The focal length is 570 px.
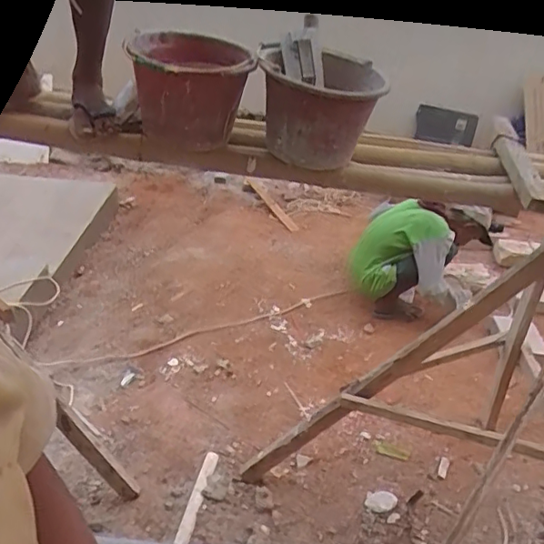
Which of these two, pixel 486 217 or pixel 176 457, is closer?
pixel 176 457

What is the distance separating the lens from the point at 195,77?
1.161m

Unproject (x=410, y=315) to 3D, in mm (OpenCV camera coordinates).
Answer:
(706, 220, 2899)

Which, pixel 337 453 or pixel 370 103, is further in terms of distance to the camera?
pixel 337 453

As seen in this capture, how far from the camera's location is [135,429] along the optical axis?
228.2 cm

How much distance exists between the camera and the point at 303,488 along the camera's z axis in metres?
2.034

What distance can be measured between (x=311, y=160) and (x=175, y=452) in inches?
55.59

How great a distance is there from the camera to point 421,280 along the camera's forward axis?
2.775 m

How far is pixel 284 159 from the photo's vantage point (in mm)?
1297

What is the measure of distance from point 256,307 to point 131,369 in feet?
2.311

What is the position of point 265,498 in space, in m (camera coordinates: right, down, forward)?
(-0.023, 0.778, 1.959)

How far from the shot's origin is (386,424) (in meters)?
2.257

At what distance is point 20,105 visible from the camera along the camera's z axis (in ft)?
4.335

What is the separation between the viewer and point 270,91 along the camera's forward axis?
3.981ft

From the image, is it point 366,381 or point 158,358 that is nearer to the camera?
point 366,381

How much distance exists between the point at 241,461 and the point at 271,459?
0.426 feet

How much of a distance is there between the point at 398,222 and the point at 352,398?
1055 millimetres

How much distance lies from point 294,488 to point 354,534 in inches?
10.21

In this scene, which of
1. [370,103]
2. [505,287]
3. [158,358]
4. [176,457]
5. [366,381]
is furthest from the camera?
[158,358]

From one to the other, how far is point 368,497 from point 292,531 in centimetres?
29.6

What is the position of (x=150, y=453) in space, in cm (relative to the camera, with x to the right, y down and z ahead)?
(-46.1, 68.9, 216.2)

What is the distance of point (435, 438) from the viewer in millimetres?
2168

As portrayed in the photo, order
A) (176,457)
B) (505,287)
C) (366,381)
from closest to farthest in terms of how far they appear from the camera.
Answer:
(505,287), (366,381), (176,457)
